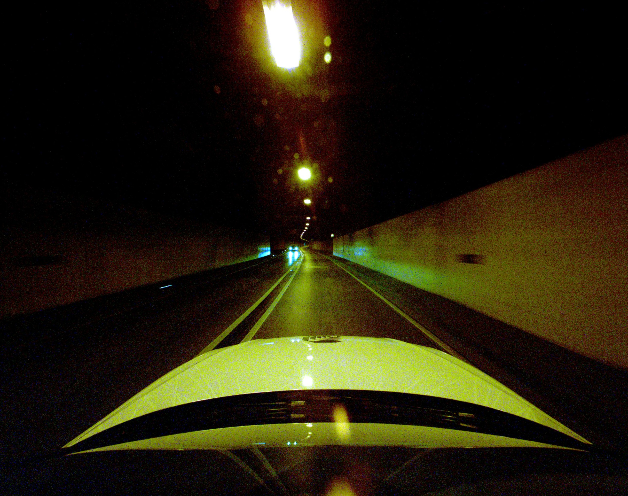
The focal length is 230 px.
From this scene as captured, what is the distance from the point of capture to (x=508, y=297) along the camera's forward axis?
4.21 meters

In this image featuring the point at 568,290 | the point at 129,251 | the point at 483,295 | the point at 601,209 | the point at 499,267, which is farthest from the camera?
the point at 129,251

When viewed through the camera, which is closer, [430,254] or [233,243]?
[430,254]

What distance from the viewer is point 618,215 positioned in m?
2.65

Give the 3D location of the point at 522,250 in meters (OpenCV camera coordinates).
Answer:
(3.41, 0.06, 3.94)

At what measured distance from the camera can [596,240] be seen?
2869 mm

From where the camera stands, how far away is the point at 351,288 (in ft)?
27.1

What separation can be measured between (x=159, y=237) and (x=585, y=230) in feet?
37.8

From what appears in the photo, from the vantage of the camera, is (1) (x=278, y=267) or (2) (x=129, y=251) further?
(1) (x=278, y=267)

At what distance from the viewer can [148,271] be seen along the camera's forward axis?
8.62 meters

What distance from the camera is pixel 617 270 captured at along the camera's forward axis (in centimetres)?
266

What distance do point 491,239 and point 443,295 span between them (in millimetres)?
2259

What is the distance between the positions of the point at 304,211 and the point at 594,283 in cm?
2279

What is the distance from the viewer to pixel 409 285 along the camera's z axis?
26.1ft

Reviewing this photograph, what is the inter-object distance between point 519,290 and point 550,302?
55cm

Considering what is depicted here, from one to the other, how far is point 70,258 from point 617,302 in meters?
10.1

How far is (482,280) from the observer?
4.89 m

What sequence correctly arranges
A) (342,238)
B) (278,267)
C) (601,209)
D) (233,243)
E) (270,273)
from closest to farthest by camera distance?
1. (601,209)
2. (270,273)
3. (278,267)
4. (233,243)
5. (342,238)

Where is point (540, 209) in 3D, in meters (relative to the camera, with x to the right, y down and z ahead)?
(3.41, -0.57, 3.60)

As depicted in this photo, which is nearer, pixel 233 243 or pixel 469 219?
pixel 469 219

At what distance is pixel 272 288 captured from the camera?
833 cm

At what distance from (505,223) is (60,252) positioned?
9.69 meters

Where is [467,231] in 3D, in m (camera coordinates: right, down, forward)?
(3.42, -0.34, 5.40)
